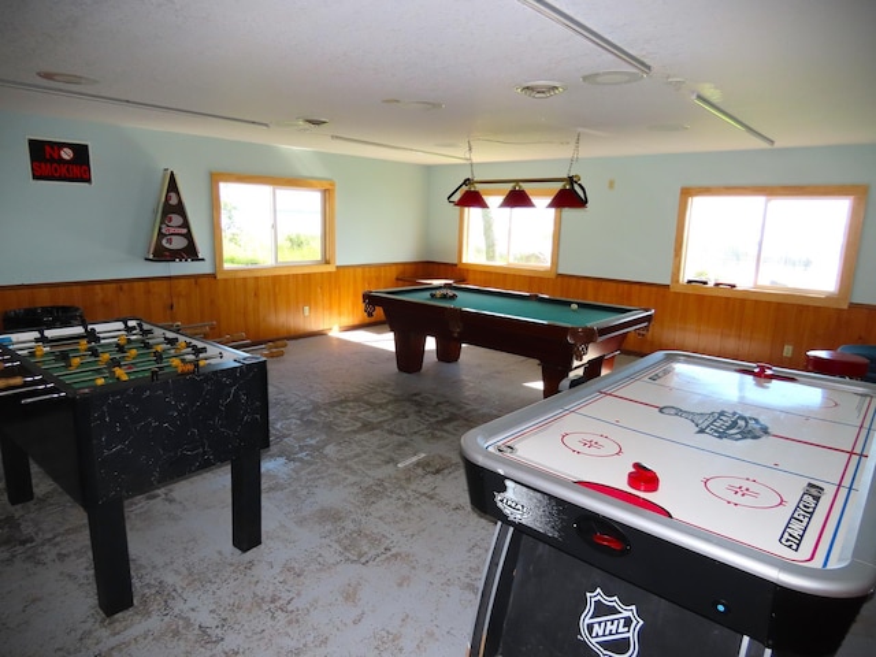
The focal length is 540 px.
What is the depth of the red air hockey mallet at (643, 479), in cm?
138.2
